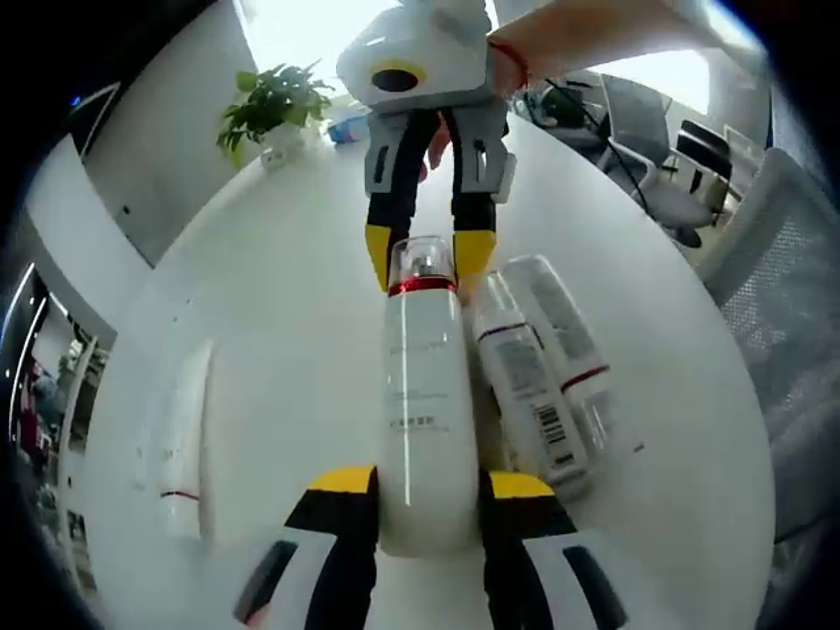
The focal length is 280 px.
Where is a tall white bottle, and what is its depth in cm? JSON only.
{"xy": [427, 465], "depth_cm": 9.2}
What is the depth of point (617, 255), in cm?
17.4
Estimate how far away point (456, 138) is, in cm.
13.0
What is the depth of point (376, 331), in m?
0.179
